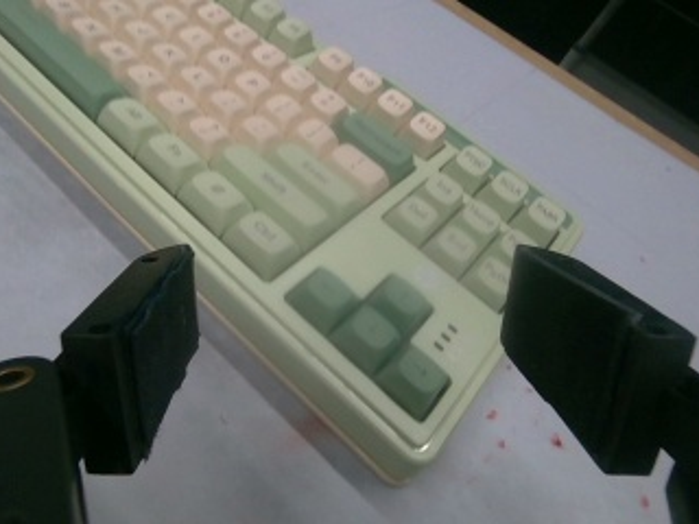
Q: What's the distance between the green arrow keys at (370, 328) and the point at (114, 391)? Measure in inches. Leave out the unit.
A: 3.7
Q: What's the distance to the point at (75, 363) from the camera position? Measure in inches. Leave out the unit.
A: 2.6
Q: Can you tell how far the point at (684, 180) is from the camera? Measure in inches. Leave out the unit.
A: 14.9
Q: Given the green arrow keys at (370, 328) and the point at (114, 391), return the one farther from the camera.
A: green arrow keys at (370, 328)
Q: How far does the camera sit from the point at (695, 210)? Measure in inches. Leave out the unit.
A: 13.9
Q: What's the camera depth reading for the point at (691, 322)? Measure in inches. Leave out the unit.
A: 10.6
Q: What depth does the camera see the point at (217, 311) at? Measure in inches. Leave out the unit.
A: 6.3
